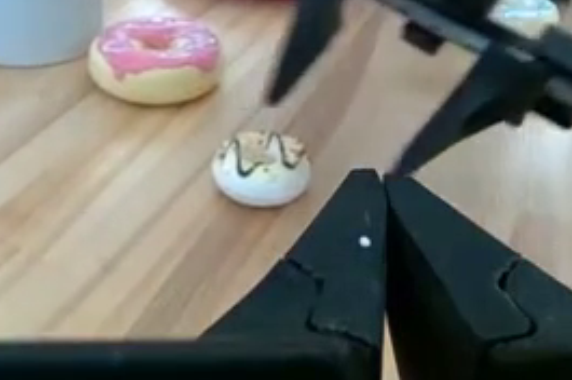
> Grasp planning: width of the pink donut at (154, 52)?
Around 0.075 m across.
